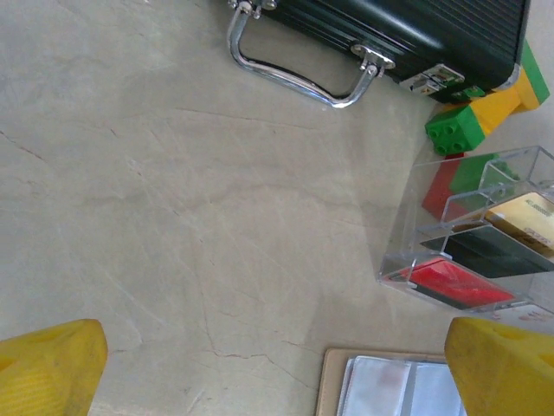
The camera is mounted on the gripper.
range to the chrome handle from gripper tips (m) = 0.208
